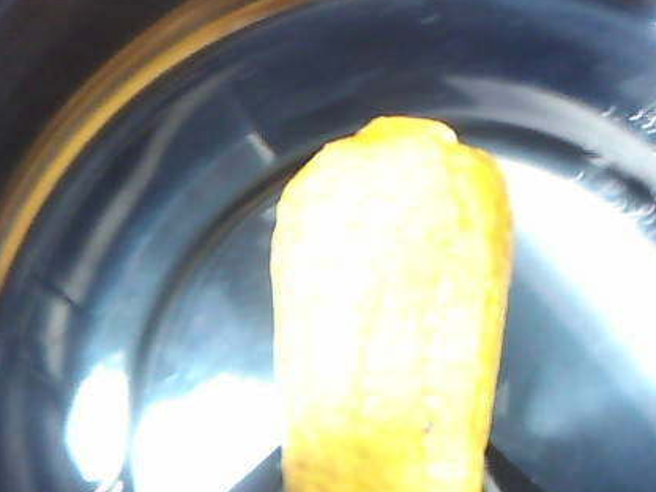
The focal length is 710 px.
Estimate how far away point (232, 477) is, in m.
0.111
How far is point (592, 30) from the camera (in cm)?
13.5
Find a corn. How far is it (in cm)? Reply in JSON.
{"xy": [390, 417], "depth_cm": 9.9}
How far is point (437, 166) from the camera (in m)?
0.103
